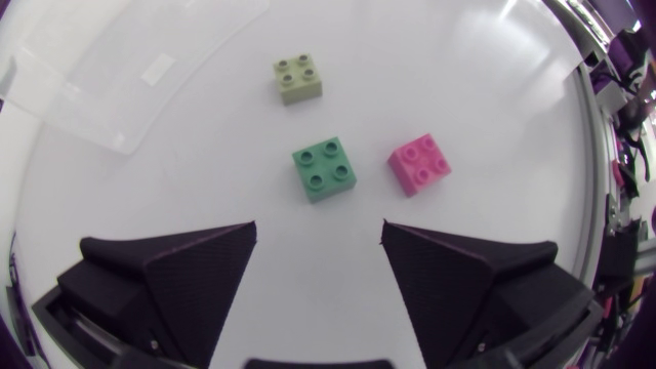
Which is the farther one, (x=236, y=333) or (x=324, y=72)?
(x=324, y=72)

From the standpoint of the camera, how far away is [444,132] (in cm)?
16.6

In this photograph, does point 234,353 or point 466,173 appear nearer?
point 234,353

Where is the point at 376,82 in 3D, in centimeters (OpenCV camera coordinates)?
(4.9, -7.1, 18.1)

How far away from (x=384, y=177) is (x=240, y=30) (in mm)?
210

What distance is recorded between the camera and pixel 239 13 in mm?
221

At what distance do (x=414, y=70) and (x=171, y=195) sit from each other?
23.4 cm

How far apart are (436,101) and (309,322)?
7.72 inches

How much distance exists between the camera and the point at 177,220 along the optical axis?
153 mm

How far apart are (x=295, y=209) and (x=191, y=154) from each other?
0.10 meters

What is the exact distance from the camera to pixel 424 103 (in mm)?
174

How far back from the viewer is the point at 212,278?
0.223ft

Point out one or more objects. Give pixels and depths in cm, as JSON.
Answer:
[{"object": "yellow-green brick", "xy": [297, 78], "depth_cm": 16.2}, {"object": "red brick", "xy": [419, 163], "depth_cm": 14.0}, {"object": "green brick", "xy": [325, 168], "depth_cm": 14.1}]

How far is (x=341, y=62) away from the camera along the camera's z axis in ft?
0.62

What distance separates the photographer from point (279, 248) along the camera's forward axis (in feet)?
0.48

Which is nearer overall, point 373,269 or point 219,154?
point 373,269

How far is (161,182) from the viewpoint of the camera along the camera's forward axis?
16.3 centimetres

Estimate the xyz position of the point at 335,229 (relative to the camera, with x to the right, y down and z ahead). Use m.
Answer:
(0.011, 0.041, 0.149)
